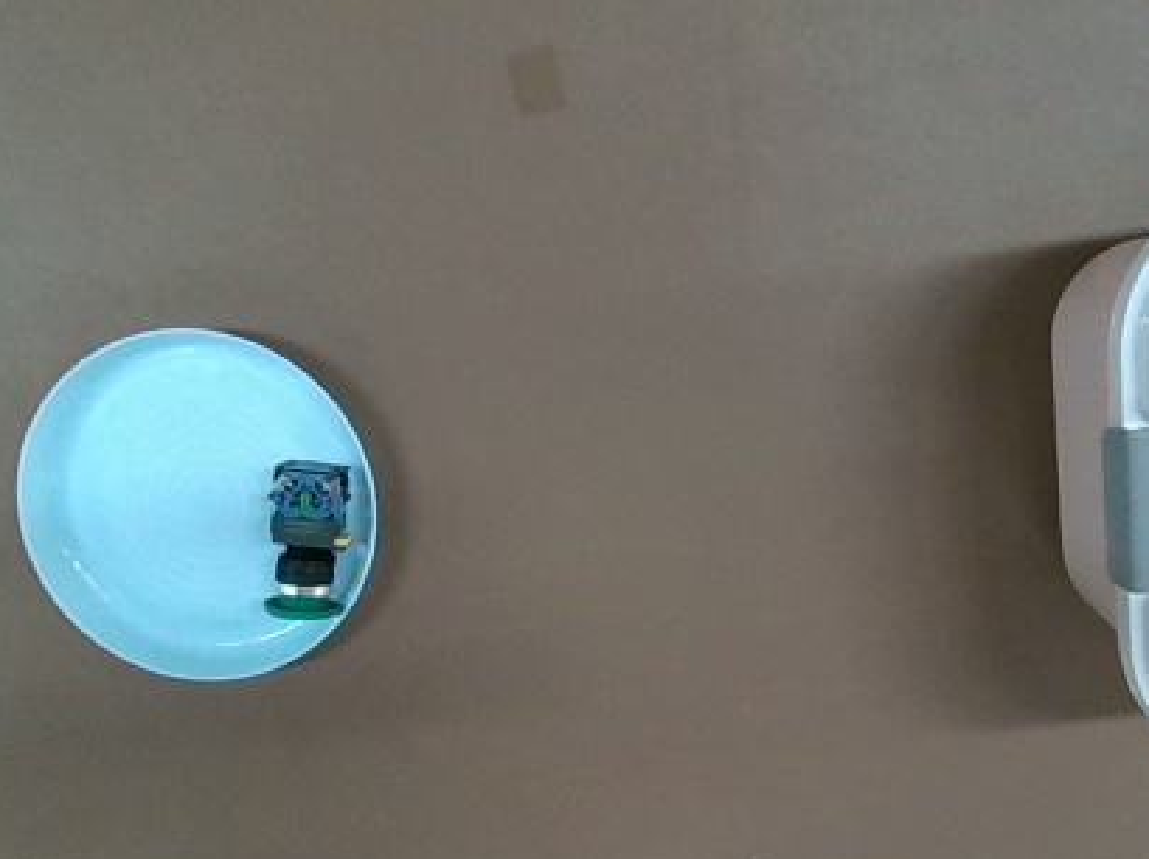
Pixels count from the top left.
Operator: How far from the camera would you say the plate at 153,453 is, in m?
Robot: 0.566 meters
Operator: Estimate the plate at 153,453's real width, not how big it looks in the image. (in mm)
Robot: 184 millimeters
